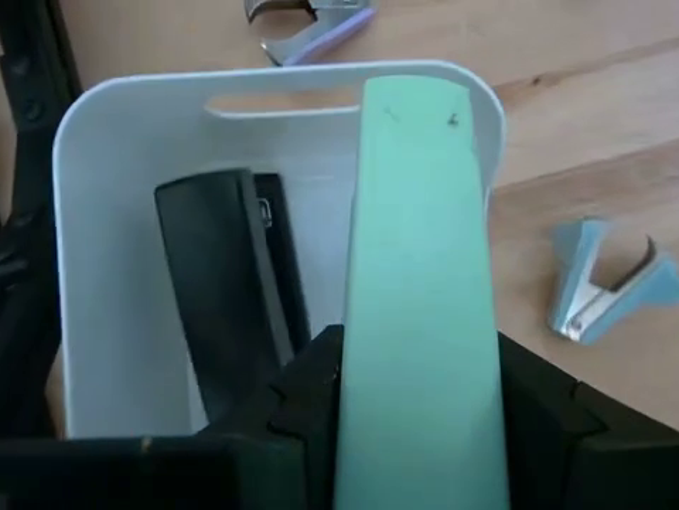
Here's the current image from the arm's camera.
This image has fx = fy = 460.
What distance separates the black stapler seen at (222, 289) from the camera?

16.5 centimeters.

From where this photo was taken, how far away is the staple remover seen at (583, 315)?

20.0 centimeters.

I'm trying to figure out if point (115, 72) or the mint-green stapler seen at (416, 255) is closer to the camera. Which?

The mint-green stapler seen at (416, 255).

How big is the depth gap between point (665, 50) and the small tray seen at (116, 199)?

3.9 centimeters.

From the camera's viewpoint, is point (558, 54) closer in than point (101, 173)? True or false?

False.

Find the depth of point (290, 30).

22.7 centimeters.

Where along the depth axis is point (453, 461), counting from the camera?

6.9 centimeters.

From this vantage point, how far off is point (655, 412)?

21.2 centimeters.

